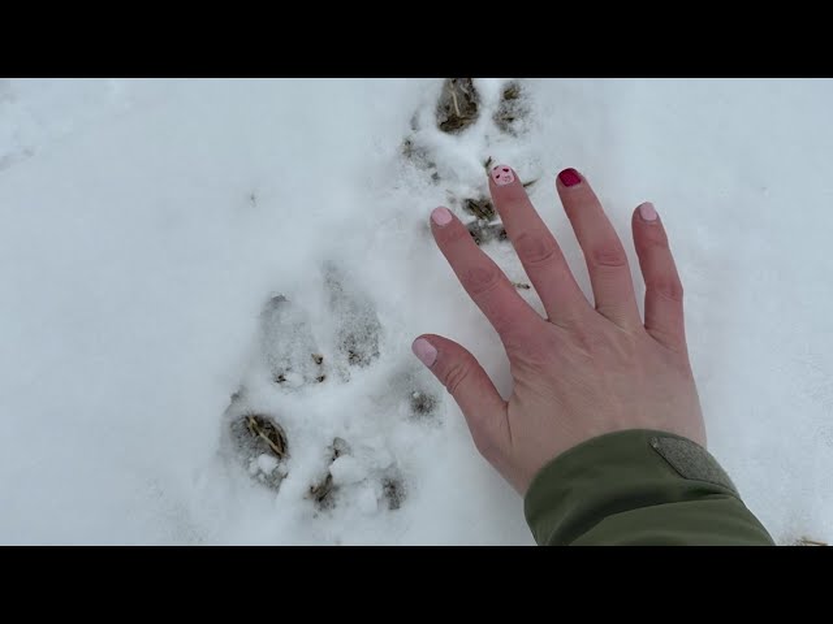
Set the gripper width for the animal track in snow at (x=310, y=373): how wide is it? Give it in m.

I'd estimate 0.114 m.

